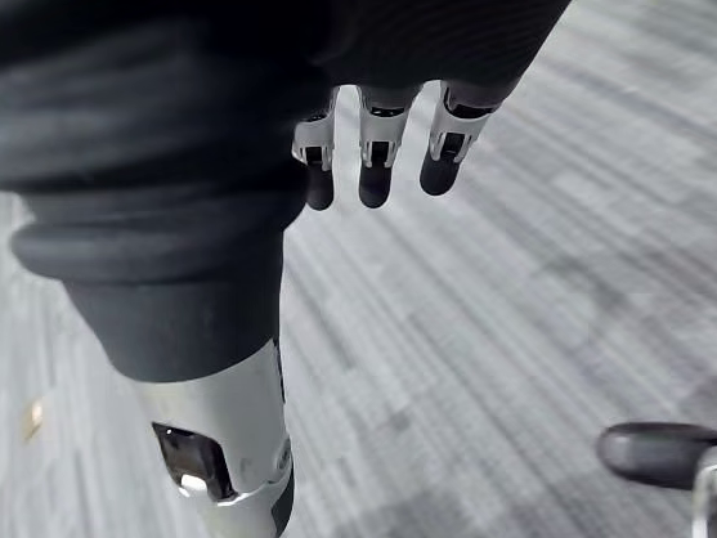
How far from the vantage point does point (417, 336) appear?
63.7 cm

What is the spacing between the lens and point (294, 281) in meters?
0.808

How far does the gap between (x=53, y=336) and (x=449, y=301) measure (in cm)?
133.3

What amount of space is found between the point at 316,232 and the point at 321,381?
12.25 inches

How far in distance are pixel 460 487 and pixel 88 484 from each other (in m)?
0.940

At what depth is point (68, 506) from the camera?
3.035 ft

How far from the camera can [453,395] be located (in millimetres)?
580

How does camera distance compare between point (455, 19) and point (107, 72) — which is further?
point (455, 19)

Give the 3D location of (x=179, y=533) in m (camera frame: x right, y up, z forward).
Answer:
(-0.351, -0.520, 0.716)

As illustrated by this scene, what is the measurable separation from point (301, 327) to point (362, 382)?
176 millimetres

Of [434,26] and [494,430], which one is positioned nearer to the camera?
[434,26]

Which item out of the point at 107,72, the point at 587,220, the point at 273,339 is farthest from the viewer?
the point at 587,220

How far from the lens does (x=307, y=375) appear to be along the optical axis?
709mm

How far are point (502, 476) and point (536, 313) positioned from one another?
229 mm

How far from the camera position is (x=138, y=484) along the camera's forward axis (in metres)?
0.823

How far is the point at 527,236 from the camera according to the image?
0.627 m

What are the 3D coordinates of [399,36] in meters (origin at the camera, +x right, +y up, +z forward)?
(0.006, 0.037, 0.065)

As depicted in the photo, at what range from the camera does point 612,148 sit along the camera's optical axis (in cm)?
62.8

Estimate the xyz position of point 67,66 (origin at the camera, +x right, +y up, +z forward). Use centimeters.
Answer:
(-3.0, 2.1, 3.9)

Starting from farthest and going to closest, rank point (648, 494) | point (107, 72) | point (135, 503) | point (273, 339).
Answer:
1. point (135, 503)
2. point (648, 494)
3. point (273, 339)
4. point (107, 72)

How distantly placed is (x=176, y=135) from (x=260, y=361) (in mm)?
35

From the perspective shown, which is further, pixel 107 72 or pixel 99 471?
pixel 99 471

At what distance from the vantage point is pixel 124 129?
4.3cm
